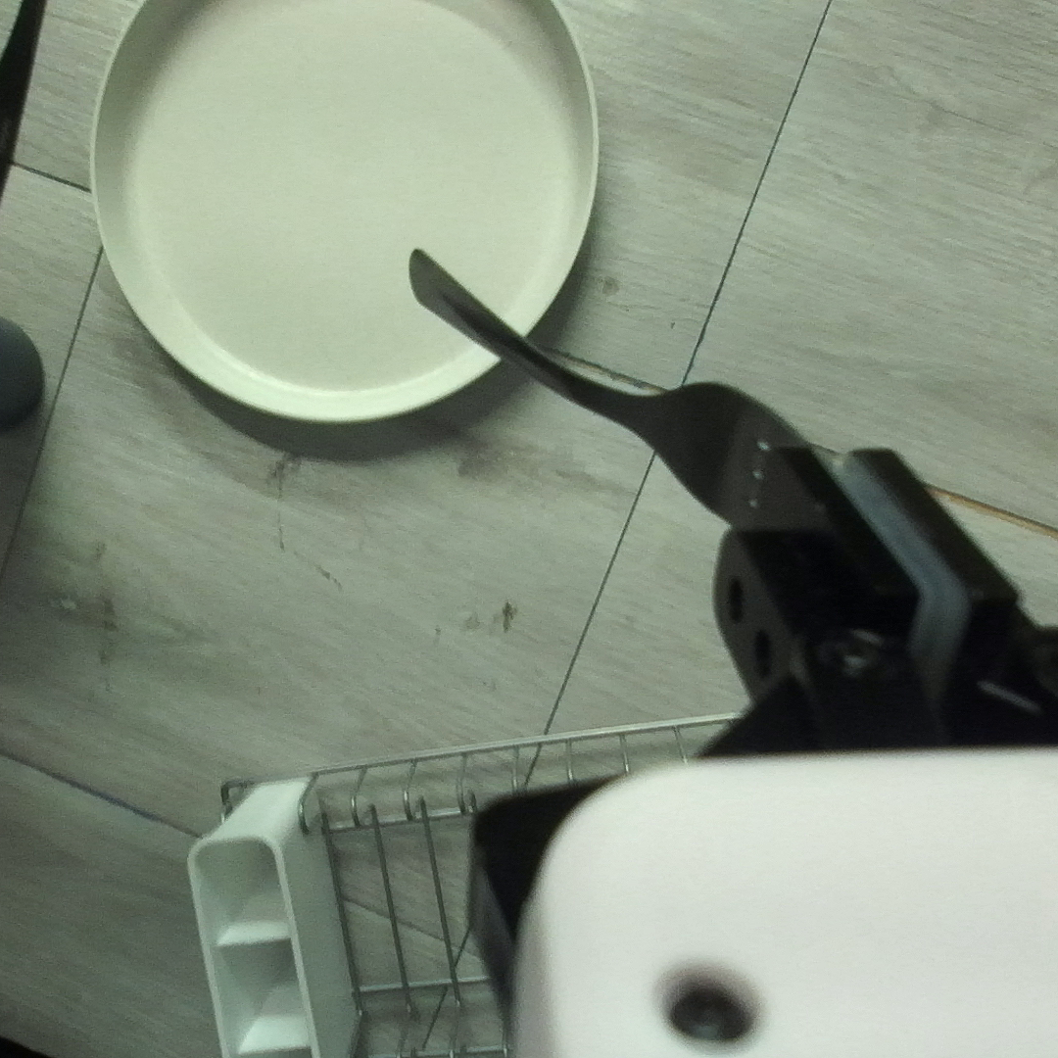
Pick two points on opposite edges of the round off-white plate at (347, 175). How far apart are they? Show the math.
Real size ≈ 24.8 cm
Edges: (97, 211), (591, 211)
Apparent size = 591 - 97 = 494 px
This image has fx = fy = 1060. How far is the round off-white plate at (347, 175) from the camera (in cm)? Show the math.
Distance from the camera = focal length * real size / apparent size = 1060 * 24.8 / 494 = 53.2 cm
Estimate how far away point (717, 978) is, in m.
0.068
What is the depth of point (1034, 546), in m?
0.504
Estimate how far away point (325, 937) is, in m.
0.530
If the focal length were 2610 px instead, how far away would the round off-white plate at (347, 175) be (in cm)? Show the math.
Distance from the camera = focal length * real size / apparent size = 2610 * 24.8 / 494 = 131.0 cm
